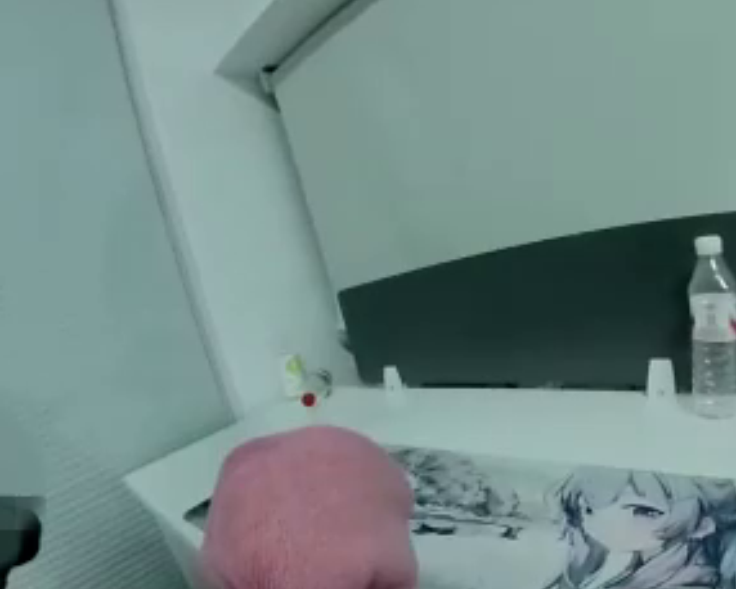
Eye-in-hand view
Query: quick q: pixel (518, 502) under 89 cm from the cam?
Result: yes
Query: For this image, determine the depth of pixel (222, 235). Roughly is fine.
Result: Roughly 105 cm from the viewpoint.
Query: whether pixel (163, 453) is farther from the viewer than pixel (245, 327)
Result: no
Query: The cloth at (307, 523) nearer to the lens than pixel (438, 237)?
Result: yes
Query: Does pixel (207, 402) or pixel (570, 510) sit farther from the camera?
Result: I'd go with pixel (207, 402).
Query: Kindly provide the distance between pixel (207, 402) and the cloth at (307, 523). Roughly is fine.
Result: Roughly 96 cm.
